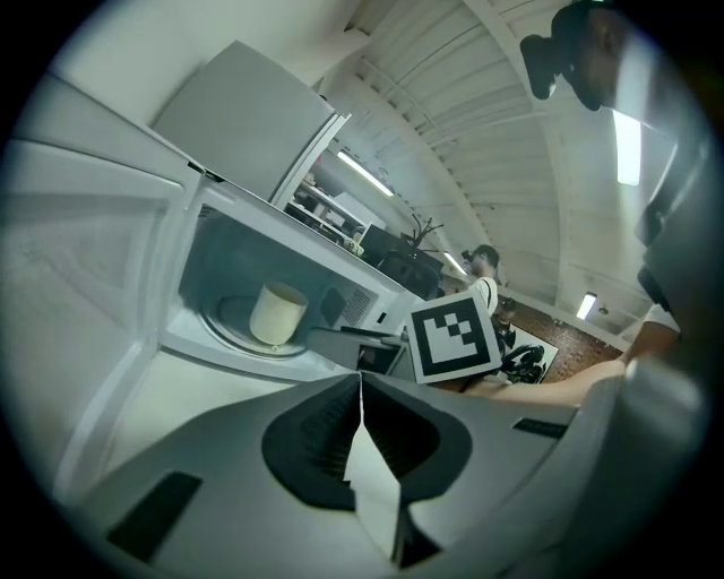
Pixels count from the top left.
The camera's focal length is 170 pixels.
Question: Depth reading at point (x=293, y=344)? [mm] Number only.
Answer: 322

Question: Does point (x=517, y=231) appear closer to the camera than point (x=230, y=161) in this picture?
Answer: No

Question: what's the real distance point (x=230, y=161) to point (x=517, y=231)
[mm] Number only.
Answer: 3552

